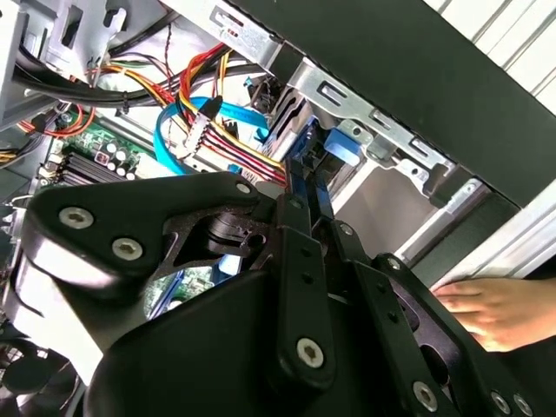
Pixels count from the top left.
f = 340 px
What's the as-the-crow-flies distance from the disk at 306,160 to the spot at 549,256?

39 cm.

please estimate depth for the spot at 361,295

9 cm.

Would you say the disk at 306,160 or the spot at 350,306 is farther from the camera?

The disk at 306,160.

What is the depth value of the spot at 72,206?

7 cm.

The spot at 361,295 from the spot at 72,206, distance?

7 cm.

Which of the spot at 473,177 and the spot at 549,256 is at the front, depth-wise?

The spot at 473,177.

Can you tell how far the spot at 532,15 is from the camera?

27 cm.

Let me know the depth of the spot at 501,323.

38 cm.

